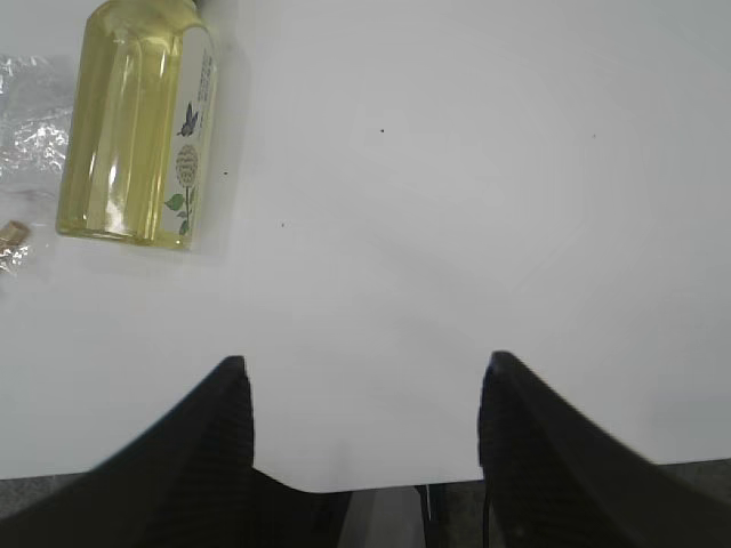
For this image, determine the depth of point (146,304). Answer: Its depth is about 35.1 cm.
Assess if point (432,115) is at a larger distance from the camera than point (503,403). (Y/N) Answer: Y
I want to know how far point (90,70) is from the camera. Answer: About 30.6 cm from the camera.
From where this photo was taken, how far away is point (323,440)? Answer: 33.3 cm.
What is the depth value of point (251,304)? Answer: Point (251,304) sits about 34.3 cm away.
